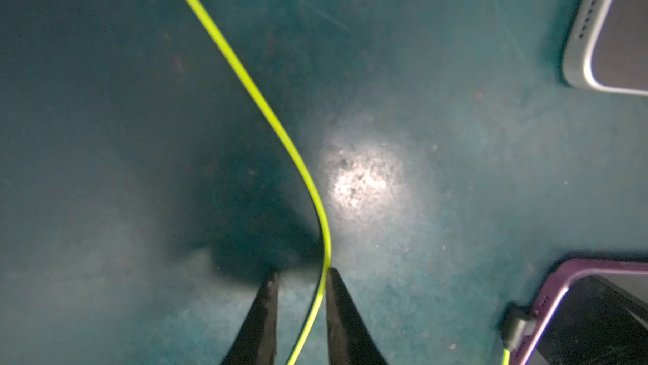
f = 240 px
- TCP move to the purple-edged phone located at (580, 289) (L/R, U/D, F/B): Right by 0.135 m, down by 0.022 m and forward by 0.013 m.
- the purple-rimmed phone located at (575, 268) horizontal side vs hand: Right.
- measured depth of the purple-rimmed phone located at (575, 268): 0.113 m.
